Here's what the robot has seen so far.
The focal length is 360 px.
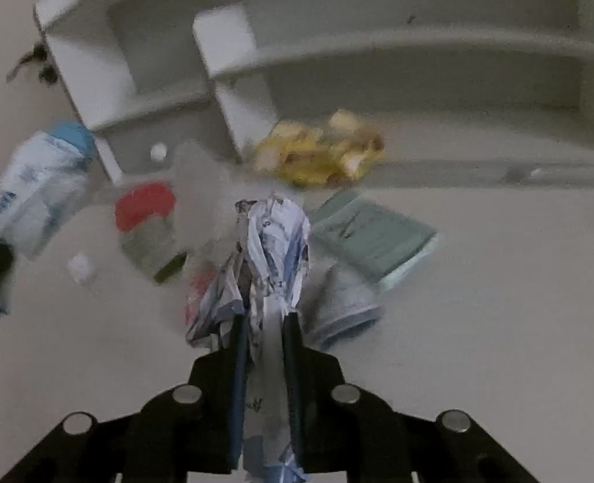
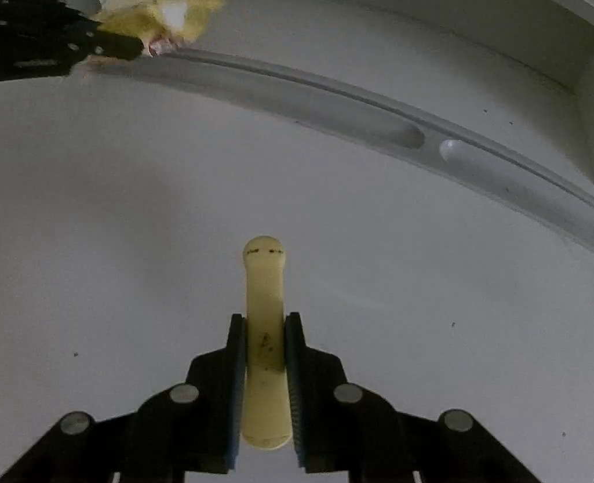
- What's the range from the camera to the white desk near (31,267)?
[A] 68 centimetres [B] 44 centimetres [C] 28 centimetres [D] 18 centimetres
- D
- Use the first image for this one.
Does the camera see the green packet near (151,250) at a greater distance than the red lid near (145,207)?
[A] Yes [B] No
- B
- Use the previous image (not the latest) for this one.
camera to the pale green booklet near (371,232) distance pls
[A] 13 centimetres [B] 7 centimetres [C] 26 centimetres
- C
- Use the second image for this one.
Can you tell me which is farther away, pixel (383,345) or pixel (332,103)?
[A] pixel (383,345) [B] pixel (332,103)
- B
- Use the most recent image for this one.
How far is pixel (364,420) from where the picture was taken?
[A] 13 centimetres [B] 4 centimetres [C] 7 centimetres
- C
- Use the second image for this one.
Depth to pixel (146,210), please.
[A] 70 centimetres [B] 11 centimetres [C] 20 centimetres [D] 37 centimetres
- C
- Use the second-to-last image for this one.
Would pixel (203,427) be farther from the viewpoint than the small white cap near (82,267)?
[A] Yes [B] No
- B
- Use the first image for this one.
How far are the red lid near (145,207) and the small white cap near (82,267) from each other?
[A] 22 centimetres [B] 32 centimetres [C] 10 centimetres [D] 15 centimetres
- C
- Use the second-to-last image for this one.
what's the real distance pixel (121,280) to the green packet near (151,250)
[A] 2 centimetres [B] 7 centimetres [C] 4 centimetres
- C
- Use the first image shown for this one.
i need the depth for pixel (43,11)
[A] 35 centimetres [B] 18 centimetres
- A
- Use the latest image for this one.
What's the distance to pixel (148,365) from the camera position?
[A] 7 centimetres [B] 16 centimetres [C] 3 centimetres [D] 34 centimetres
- B
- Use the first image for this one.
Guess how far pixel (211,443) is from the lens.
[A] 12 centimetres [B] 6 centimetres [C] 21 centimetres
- B
